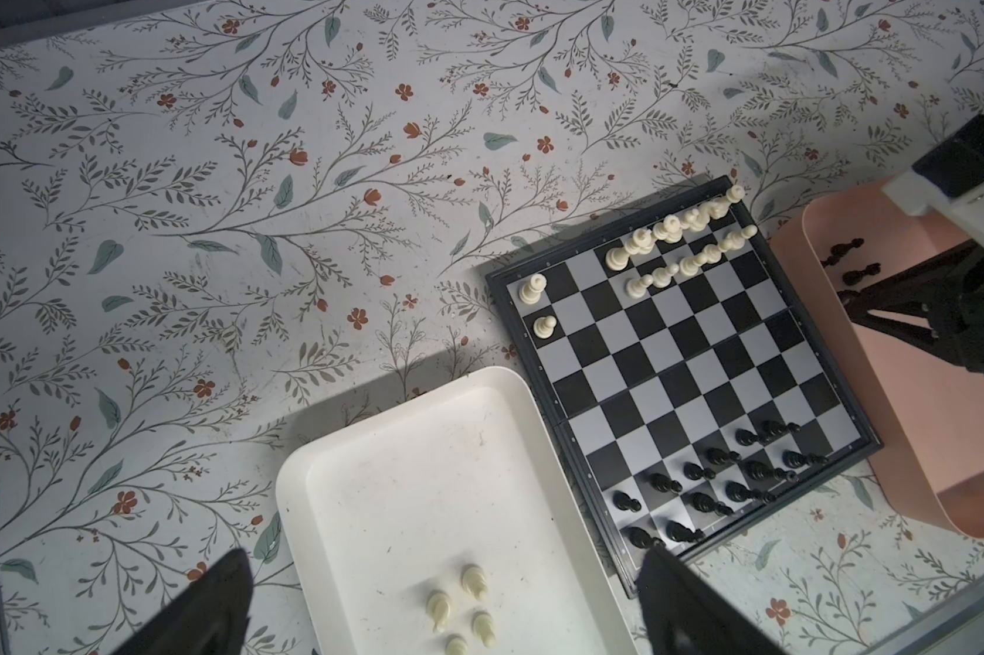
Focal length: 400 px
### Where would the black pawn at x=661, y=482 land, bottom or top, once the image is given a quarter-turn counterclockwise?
top

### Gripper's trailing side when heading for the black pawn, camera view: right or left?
left

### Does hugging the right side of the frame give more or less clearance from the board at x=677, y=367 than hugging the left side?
less

